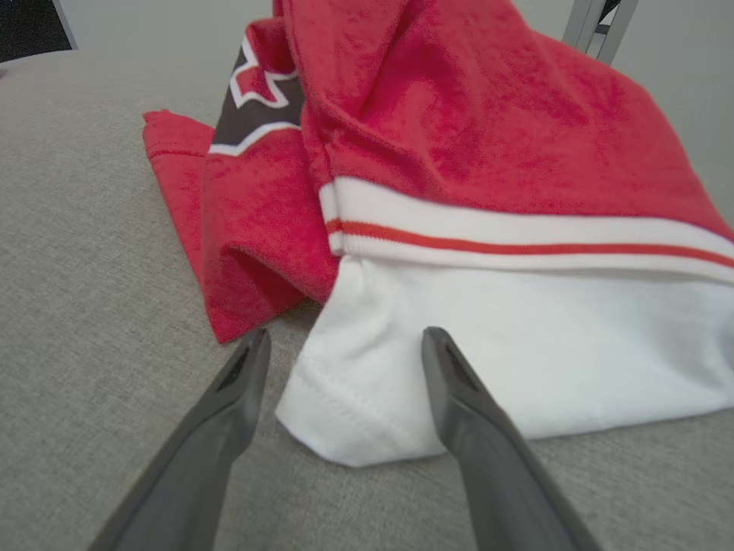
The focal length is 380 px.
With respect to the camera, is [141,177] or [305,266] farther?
[141,177]

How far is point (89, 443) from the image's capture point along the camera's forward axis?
0.10 metres

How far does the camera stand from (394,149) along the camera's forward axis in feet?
0.33

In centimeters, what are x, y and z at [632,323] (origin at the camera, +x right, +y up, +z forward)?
(7.6, -1.4, 11.3)

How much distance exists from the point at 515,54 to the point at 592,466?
0.12m

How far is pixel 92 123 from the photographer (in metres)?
0.24

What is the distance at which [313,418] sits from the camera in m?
0.09

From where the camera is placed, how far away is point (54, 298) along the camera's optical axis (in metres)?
0.13

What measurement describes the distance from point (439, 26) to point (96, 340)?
0.15 m

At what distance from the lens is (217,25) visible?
0.61 meters

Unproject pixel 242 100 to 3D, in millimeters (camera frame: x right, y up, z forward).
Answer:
(-36, 51, 108)

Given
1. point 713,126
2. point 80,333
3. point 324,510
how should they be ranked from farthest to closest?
point 713,126, point 80,333, point 324,510

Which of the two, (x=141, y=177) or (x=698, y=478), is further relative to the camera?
(x=141, y=177)

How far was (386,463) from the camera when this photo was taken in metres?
0.10

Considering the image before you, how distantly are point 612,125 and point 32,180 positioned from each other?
261 mm

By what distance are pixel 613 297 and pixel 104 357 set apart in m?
0.16

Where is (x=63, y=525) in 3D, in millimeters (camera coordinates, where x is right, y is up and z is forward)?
(-77, -63, 88)

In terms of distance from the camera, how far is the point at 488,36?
0.381 ft

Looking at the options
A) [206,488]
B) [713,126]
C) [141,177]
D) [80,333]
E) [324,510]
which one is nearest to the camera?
[206,488]

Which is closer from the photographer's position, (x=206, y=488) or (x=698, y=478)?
(x=206, y=488)

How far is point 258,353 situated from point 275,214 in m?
0.04

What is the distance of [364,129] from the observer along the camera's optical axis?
100 millimetres

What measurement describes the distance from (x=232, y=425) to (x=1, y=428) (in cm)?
8.7
